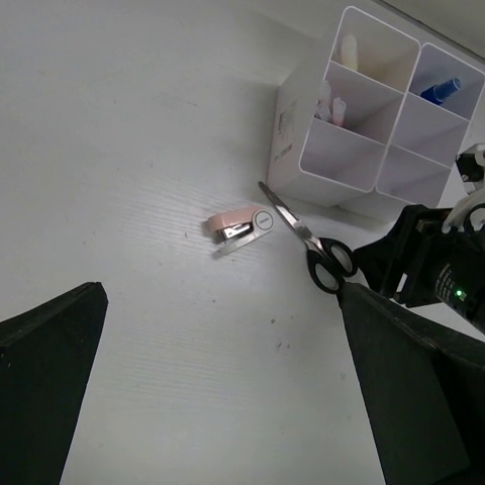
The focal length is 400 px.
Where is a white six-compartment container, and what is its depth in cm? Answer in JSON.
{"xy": [389, 161], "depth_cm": 44.9}
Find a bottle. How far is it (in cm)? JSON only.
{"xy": [439, 93], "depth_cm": 42.7}
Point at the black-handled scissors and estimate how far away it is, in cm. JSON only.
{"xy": [330, 255], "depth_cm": 46.7}
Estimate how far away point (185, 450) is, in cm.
37.1
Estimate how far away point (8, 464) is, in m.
0.088
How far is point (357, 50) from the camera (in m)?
0.410
